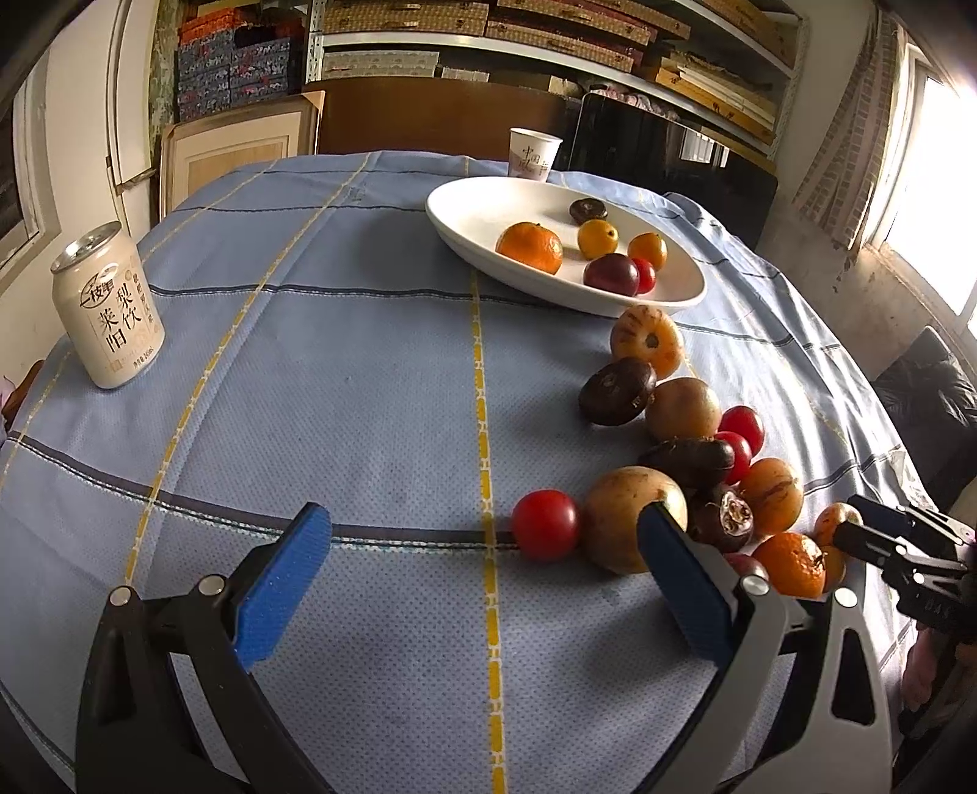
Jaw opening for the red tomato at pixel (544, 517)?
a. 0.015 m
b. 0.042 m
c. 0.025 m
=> c
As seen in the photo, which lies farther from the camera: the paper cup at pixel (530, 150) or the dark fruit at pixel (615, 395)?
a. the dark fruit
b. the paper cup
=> b
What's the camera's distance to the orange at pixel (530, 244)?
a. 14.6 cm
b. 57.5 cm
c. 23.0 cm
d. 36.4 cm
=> c
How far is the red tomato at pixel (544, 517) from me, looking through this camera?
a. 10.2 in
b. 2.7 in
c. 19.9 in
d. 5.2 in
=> d
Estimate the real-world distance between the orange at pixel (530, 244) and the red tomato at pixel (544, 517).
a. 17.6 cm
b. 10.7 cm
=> a
